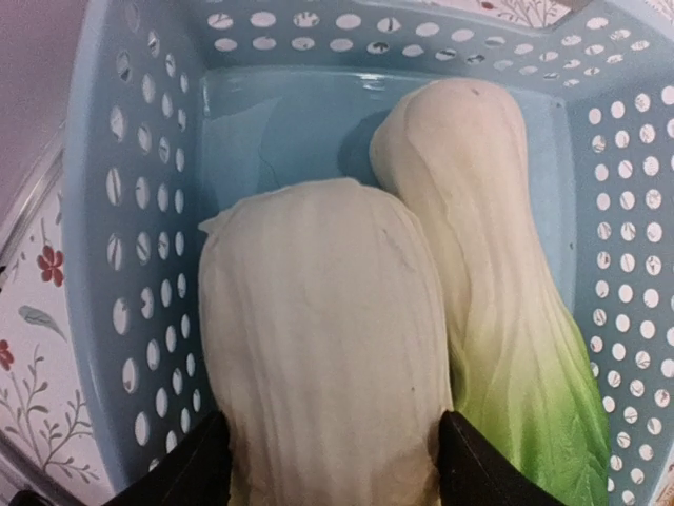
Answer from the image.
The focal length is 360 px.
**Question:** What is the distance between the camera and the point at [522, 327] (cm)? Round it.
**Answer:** 10

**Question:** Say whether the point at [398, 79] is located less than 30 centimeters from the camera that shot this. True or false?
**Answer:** True

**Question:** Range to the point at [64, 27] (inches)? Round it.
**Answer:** 5

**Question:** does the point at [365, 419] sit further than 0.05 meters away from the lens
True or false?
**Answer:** True

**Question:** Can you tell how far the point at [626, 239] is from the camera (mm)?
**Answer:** 136

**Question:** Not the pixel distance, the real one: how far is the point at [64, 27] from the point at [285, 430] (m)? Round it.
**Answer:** 0.20

